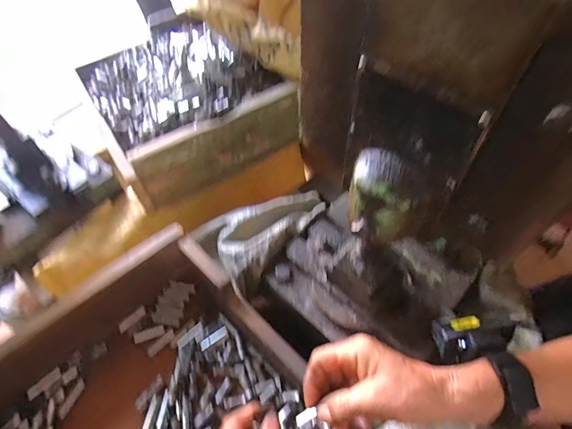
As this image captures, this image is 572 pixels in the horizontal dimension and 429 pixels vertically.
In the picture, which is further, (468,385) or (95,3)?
(95,3)

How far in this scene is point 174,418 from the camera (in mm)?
380

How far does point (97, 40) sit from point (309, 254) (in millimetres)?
1251

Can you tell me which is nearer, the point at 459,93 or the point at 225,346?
the point at 459,93

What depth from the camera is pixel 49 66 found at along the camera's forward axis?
1.162m

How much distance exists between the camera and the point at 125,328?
1.455 feet

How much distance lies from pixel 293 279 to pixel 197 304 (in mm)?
132

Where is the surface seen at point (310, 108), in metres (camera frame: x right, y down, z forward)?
(0.021, -0.091, 0.299)

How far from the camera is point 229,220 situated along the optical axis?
502 millimetres

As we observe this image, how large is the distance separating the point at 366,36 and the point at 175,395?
0.398m

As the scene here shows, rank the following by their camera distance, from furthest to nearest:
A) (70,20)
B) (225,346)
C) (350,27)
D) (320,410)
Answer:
1. (70,20)
2. (225,346)
3. (320,410)
4. (350,27)

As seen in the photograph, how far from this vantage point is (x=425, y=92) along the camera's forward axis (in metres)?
0.210

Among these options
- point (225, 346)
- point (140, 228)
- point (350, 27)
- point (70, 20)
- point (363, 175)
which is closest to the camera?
point (350, 27)

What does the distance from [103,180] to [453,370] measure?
0.579 meters

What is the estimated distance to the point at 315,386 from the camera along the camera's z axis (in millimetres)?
321

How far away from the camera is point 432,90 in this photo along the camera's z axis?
8.09 inches

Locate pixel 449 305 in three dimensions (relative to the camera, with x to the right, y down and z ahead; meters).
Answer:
(0.210, 0.117, 0.448)

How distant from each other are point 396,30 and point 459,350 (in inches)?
11.37

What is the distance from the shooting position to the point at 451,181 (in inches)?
9.25

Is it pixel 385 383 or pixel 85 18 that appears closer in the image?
pixel 385 383

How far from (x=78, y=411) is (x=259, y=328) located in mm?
217

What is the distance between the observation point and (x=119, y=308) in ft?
1.481

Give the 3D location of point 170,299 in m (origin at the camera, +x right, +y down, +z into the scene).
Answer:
(-0.154, 0.113, 0.465)
